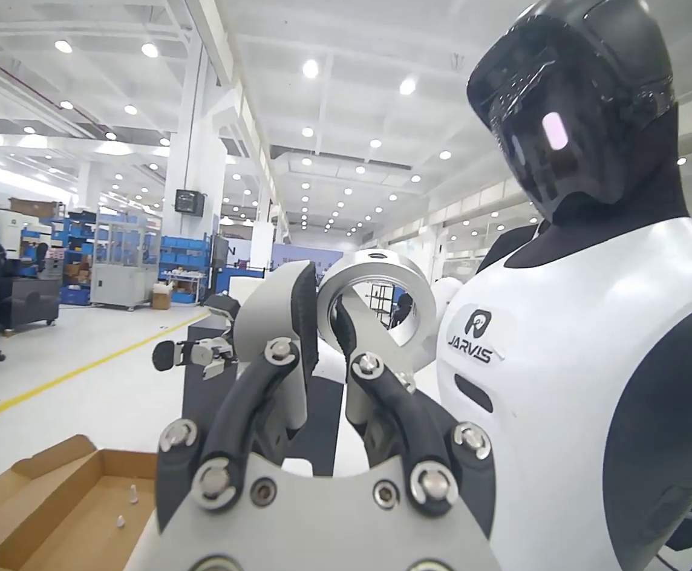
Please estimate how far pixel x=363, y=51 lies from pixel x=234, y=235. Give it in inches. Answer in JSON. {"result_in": 229.4}
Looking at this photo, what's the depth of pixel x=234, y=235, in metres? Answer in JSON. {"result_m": 8.765}
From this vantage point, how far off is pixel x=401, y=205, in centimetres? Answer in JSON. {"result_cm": 977.7}
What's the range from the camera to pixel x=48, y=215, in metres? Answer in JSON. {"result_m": 5.280}
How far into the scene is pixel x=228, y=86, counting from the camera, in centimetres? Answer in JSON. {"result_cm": 600.6}
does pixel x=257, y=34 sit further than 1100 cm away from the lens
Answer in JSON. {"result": false}
